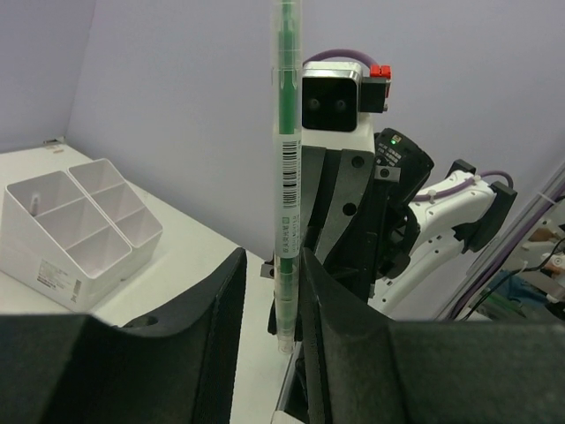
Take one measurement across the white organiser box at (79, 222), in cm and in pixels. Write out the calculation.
True size ≈ 21.6 cm
Edge pixels: (13, 276), (127, 183)
Apparent size = √((127 − 13)² + (276 − 183)²) = 147 px
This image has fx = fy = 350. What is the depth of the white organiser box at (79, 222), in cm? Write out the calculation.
Distance = focal length × true size / apparent size = 350 × 21.6 / 147 = 51.4 cm
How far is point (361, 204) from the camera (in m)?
0.203
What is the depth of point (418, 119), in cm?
69.4
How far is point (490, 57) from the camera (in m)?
0.633
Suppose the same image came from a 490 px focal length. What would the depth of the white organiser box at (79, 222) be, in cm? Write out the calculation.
Distance = focal length × true size / apparent size = 490 × 21.6 / 147 = 72.0 cm
